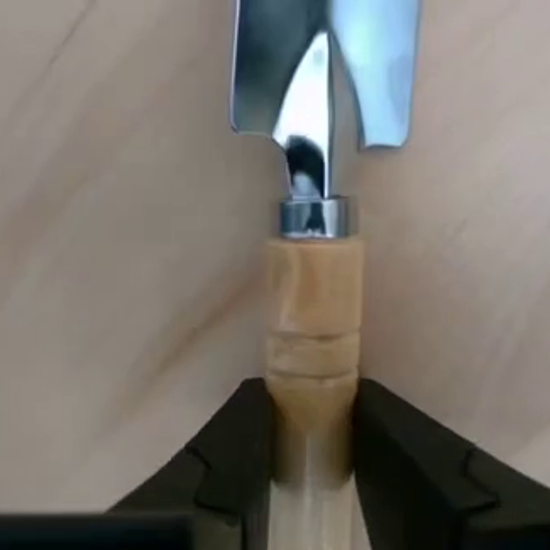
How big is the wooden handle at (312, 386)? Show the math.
True size ≈ 4.2 cm
Edges: (311, 482), (315, 240)
Size in the image = sqrt((315 - 311)^2 + (482 - 240)^2) = 242 px
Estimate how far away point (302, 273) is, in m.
0.09
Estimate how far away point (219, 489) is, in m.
0.06
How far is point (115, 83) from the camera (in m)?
0.09
